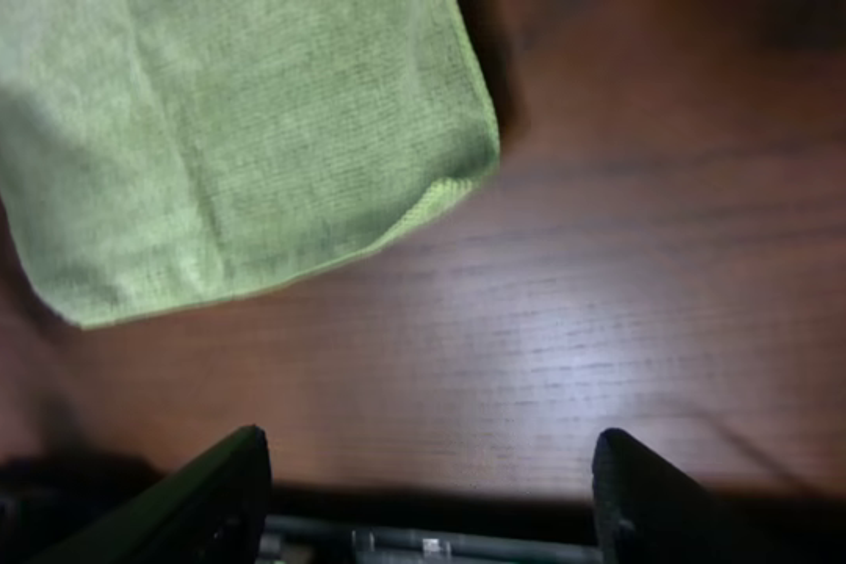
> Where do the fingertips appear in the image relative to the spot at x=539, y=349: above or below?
Below.
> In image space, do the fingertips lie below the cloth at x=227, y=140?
Yes.
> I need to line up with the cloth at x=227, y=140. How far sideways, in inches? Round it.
Left: 3 inches.
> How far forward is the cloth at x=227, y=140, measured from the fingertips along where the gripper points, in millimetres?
155 millimetres.
